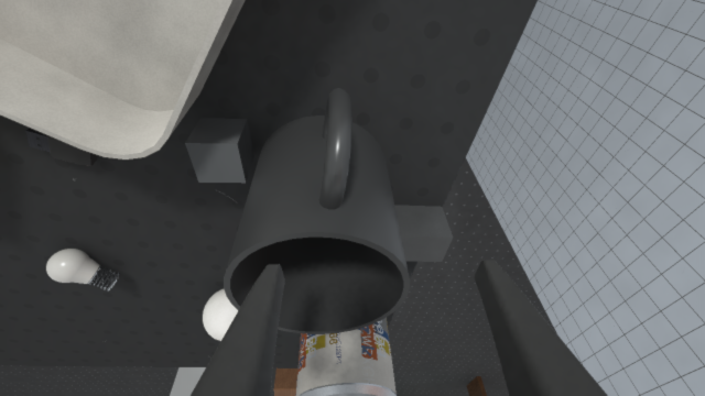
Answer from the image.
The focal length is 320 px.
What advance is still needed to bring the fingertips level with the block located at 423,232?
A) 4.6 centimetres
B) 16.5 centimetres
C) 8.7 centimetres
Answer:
C)
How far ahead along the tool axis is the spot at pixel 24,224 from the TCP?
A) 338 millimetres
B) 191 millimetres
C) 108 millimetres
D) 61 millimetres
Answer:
C)
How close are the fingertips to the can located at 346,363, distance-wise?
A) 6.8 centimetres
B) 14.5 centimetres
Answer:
B)
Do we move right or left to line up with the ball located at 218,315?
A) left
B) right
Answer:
A)
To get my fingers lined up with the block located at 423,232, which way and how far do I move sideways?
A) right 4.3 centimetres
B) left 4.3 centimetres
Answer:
A)
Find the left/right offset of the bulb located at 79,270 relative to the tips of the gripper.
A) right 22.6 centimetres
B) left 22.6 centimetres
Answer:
B)
